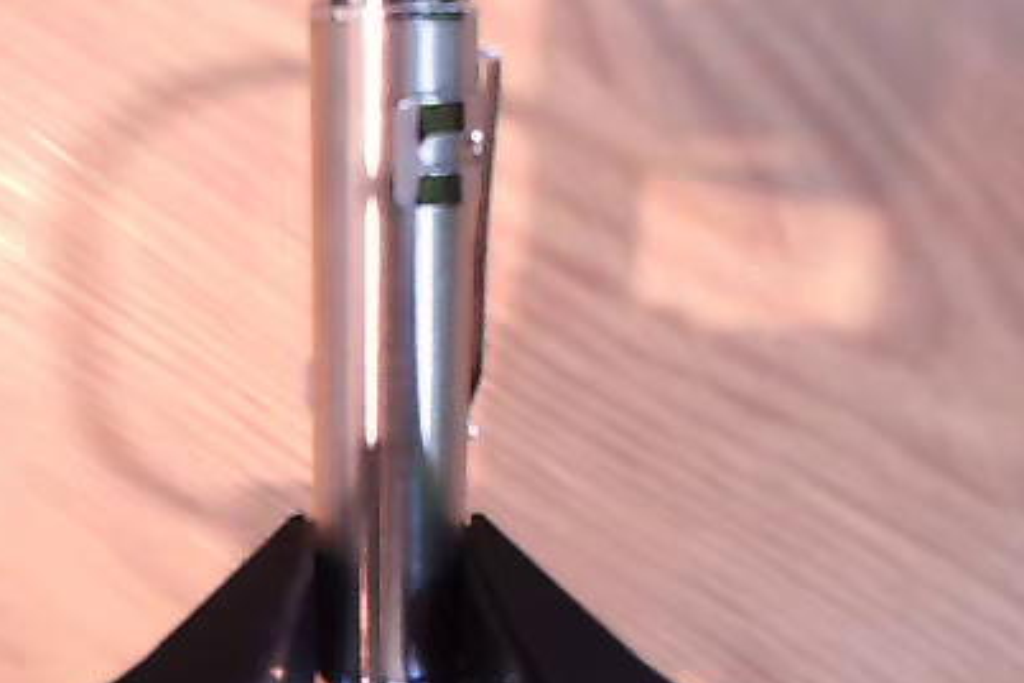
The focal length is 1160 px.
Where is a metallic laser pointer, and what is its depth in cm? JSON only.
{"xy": [406, 87], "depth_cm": 10.6}
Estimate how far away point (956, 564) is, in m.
0.19
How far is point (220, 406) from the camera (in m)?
0.20
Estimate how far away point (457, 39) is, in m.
0.11
